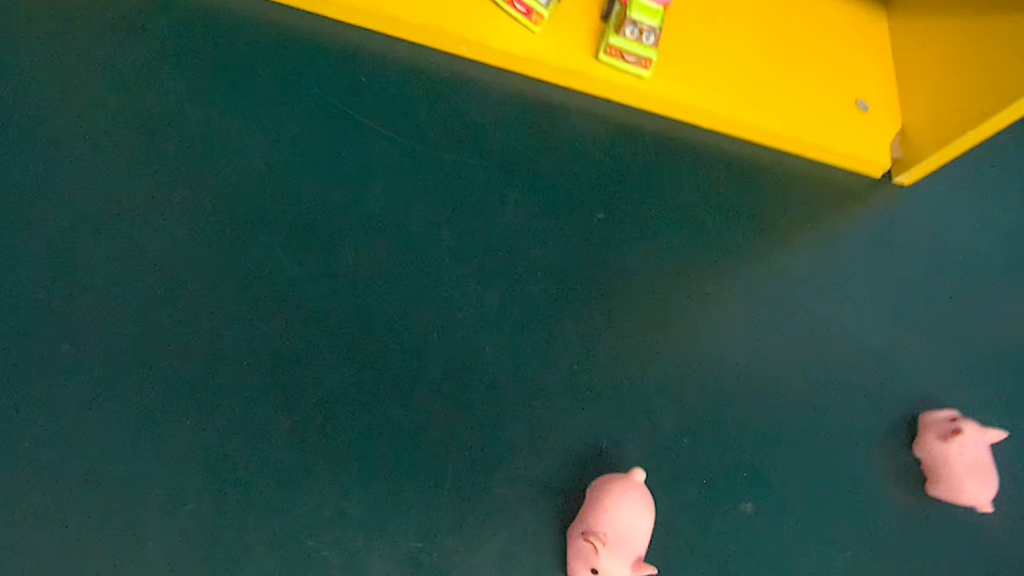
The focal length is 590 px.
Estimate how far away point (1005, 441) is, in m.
0.333
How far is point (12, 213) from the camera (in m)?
0.221
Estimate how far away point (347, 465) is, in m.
0.231
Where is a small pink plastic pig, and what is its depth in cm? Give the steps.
Pixel: (612, 525)
Opposite edges: (567, 535), (652, 532)
Size in the image = sqrt((652 - 567)**2 + (535 - 532)**2) = 85 px
Physical size ~ 3.4 cm
Distance = focal length * physical size / size in the image = 590 * 3.4 / 85 = 23.6 cm
